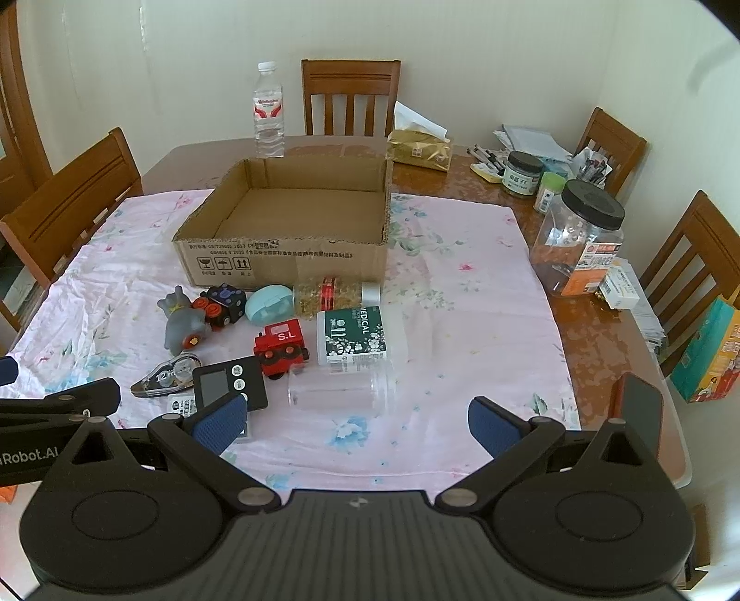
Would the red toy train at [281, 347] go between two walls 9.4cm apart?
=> yes
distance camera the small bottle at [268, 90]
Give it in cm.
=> 54.5cm
